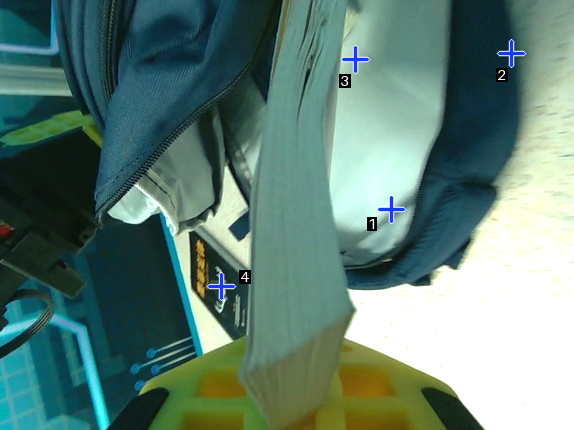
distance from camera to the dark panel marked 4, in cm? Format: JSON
{"estimate_cm": 58.9}

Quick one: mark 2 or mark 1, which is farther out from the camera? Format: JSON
{"estimate": "mark 1"}

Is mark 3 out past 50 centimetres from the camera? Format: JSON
{"estimate": false}

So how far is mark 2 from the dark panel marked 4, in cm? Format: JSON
{"estimate_cm": 50.4}

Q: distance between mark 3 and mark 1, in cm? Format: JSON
{"estimate_cm": 10.5}

